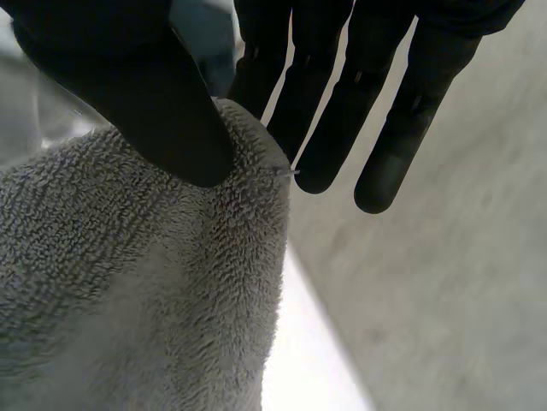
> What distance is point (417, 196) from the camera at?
60.1 cm
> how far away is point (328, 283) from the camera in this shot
66.1 cm
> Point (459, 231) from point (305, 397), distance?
35.7 cm
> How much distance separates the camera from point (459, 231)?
55.5 cm
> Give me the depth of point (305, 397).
45.8 cm
